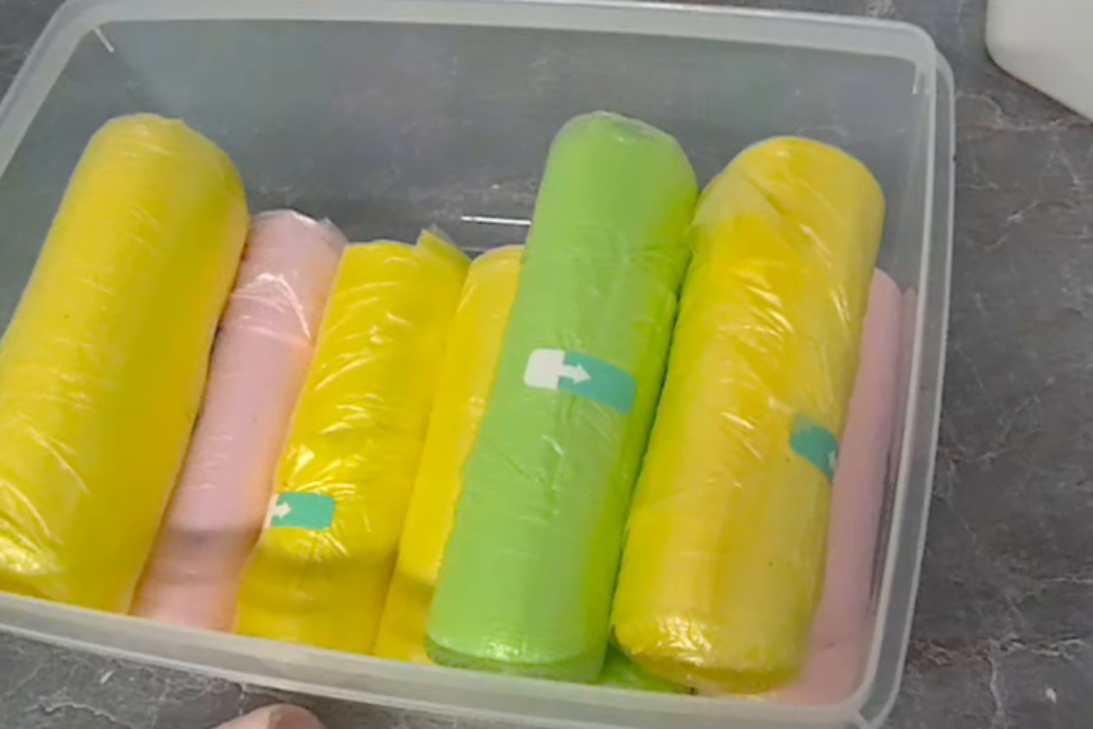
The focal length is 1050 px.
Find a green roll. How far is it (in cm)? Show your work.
Location: (545, 496)
Edges: (508, 671), (641, 123)
Apparent size = √((641 − 508)² + (671 − 123)²) = 564 px
Real size ≈ 14.5 cm
Distance from the camera = focal length × real size ÷ apparent size = 1050 × 14.5 ÷ 564 = 27.0 cm
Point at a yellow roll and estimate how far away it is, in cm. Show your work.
Location: (67, 438)
Edges: (22, 594), (162, 117)
Apparent size = √((162 − 22)² + (594 − 117)²) = 497 px
Real size ≈ 14.2 cm
Distance from the camera = focal length × real size ÷ apparent size = 1050 × 14.2 ÷ 497 = 30.0 cm
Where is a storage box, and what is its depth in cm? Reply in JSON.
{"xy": [390, 106], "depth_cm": 37.6}
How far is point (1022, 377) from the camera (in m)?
0.360
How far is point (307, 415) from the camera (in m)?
0.329
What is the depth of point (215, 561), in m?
0.319
